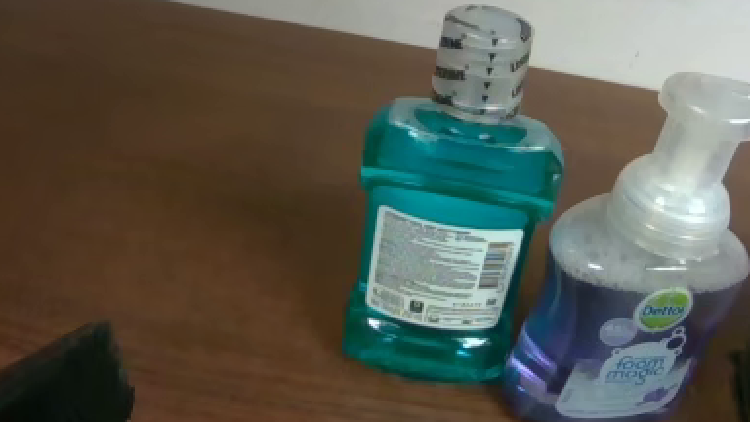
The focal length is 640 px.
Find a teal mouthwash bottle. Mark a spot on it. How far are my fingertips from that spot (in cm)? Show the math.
Where the fingertips would meet: pixel (430, 352), depth ≈ 9.5 cm
Teal mouthwash bottle: pixel (463, 167), depth ≈ 23.4 cm
Forward = object depth - fingertip depth = 23.4 - 9.5 = 13.9 cm
Right of the fingertips ≈ 1.1 cm
Down from the fingertips ≈ -1.9 cm
Straight-line distance = √(forward² + right² + down²) = √(13.9² + 1.1² + (-1.9)²) = 14.1 cm
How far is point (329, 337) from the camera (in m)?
0.305
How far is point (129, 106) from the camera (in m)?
0.456
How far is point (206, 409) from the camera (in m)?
0.263
